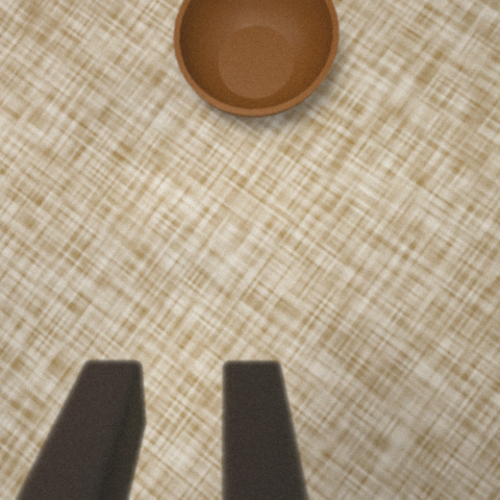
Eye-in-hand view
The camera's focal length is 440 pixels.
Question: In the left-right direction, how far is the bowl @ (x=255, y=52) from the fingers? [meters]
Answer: 0.025 meters right or so.

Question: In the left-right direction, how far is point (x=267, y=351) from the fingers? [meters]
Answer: 0.030 meters right or so.

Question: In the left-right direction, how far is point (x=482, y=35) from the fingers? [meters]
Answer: 0.146 meters right or so.

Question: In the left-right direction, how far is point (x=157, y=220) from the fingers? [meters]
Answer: 0.029 meters left or so.

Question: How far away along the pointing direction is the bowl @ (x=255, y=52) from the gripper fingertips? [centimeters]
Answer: Looks like 20.1 centimeters.

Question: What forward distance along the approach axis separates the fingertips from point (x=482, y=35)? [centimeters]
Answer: Around 19.8 centimeters forward.

